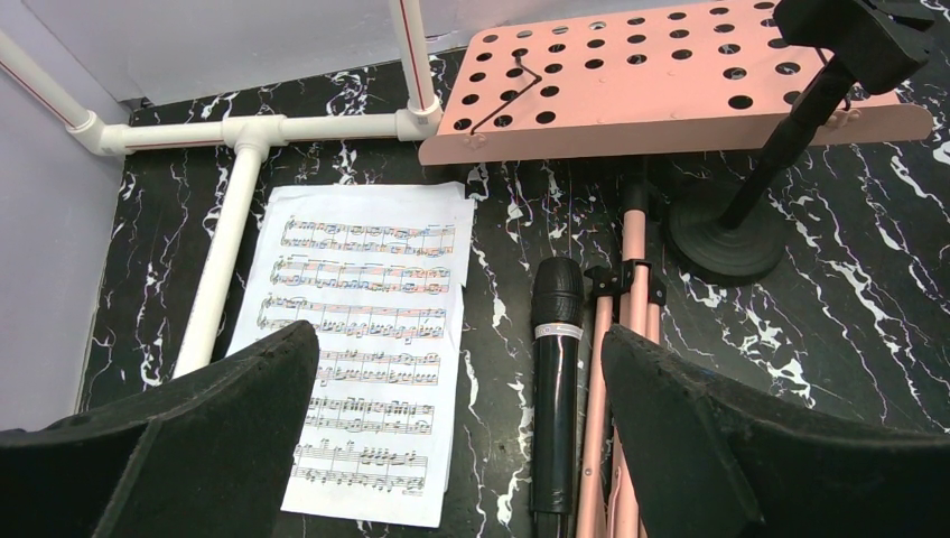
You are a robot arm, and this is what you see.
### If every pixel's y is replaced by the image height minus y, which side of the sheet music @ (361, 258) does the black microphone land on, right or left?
Right.

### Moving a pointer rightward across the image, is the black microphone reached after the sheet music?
Yes.

